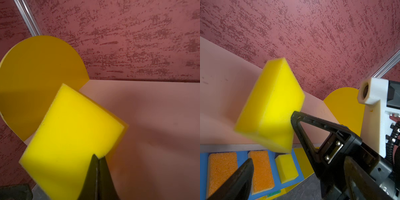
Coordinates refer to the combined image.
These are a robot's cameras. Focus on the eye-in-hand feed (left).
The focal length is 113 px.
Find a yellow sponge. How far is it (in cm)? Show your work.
Position in the image: (73, 138)
Opposite edges: (39, 186), (96, 104)
Apparent span = √((96 − 39)² + (186 − 104)²) = 100 px
True span ≈ 8.5 cm
Distance = focal length × true span ÷ apparent span = 113 × 8.5 ÷ 100 = 9.6 cm
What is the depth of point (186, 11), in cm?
20.7
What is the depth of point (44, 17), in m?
0.443
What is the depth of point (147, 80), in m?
0.330
